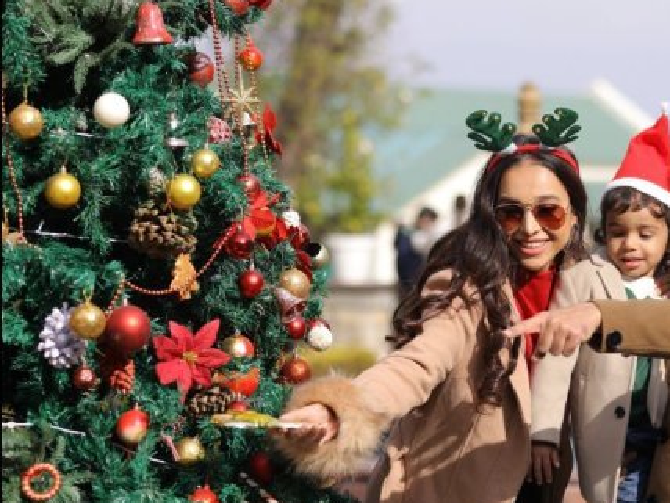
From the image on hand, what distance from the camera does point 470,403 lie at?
363cm

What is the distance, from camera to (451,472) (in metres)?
3.62

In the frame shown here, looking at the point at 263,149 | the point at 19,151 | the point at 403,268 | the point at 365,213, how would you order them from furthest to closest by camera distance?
the point at 365,213 > the point at 403,268 > the point at 263,149 > the point at 19,151

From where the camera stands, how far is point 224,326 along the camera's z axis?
3551 mm

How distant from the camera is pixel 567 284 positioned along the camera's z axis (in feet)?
12.2

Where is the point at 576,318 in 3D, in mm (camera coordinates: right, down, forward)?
(507, 142, 3030)

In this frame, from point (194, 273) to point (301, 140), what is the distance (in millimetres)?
18979

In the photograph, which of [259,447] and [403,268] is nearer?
[259,447]

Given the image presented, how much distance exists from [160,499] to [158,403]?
0.22 metres

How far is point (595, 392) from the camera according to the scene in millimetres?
3570

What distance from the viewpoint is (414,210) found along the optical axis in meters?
38.2

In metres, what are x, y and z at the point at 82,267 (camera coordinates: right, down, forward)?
(-0.54, 0.03, 3.16)

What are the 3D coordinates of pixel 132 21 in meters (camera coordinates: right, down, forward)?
(-0.44, -0.51, 3.24)

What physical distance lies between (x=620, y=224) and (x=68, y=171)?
5.16ft

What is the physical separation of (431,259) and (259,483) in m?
0.73

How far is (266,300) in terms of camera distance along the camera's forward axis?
3599 mm

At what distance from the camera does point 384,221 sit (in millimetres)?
26168

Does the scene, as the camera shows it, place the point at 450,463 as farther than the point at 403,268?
No

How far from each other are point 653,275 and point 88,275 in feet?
5.55

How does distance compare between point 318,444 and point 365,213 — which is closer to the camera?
point 318,444

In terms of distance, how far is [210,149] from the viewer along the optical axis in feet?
11.0

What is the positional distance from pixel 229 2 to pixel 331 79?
1859 centimetres

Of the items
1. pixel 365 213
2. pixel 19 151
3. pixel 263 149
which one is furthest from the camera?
pixel 365 213
